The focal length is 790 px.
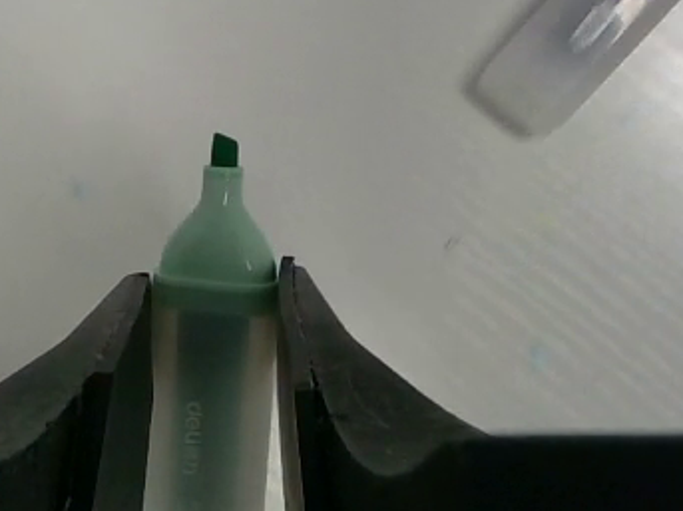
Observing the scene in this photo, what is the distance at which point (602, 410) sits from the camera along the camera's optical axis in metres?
0.214

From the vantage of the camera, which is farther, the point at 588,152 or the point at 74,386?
the point at 588,152

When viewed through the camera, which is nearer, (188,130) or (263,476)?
(263,476)

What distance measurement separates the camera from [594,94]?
20.5 cm

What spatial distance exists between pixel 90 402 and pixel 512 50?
15.0 centimetres

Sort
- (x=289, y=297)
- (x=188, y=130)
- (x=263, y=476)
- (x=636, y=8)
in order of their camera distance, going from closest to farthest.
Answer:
(x=289, y=297), (x=263, y=476), (x=636, y=8), (x=188, y=130)

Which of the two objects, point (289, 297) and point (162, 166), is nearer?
point (289, 297)

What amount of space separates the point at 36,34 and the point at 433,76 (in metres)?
0.114

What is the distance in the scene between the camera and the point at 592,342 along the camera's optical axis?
21.2 centimetres

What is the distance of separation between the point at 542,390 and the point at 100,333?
139 millimetres

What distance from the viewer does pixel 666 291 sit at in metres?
0.209

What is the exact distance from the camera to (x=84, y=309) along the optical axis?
0.224 m

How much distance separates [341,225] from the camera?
21.5 centimetres

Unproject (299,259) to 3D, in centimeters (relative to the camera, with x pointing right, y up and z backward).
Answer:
(-1.2, -0.1, -21.7)

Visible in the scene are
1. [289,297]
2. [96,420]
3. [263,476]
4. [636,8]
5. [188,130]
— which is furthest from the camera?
[188,130]

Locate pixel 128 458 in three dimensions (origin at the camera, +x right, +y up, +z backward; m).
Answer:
(-0.029, -0.027, -0.106)

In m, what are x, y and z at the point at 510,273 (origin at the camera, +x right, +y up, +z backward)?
(0.043, -0.004, -0.212)

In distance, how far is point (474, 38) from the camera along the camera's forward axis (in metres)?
0.205

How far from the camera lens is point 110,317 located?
0.377ft

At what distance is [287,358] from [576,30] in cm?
12.8

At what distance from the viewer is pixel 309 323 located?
0.115m

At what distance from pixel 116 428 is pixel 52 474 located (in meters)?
0.029
